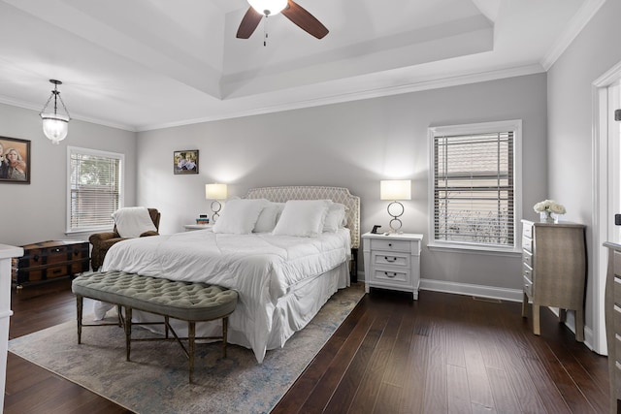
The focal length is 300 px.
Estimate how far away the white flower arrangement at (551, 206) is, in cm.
263.1
